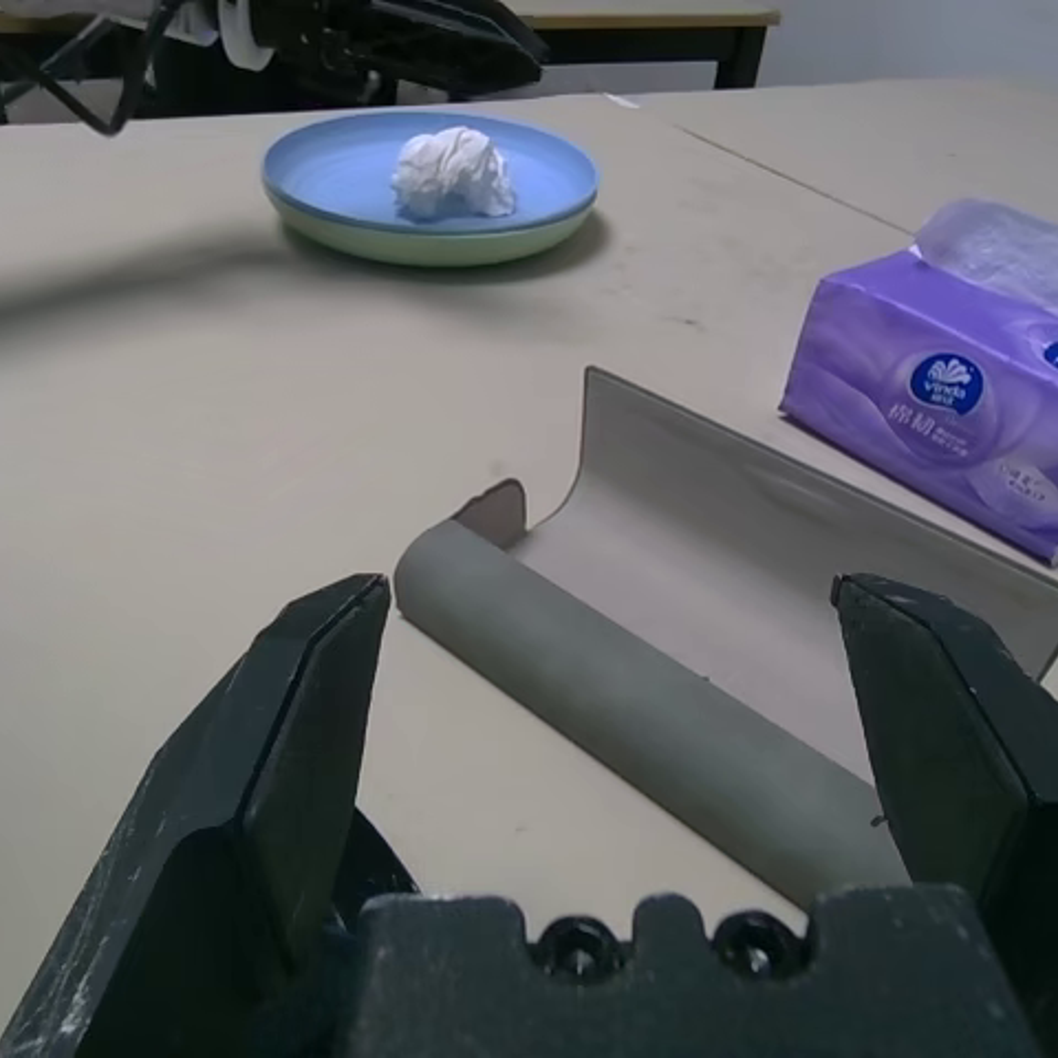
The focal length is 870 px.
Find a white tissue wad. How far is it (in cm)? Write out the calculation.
Location: (452, 175)
Edges: (392, 176), (507, 169)
Apparent span = √((507 − 392)² + (176 − 169)²) = 115 px
Actual span ≈ 6.5 cm
Depth = focal length × actual span ÷ apparent span = 870 × 6.5 ÷ 115 = 49.2 cm
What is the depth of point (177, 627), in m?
0.239
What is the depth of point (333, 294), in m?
0.419
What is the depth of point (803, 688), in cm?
23.9
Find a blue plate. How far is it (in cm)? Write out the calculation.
Location: (329, 170)
Edges: (263, 173), (596, 173)
Apparent span = 596 − 263 = 333 px
Actual span ≈ 18.9 cm
Depth = focal length × actual span ÷ apparent span = 870 × 18.9 ÷ 333 = 49.4 cm
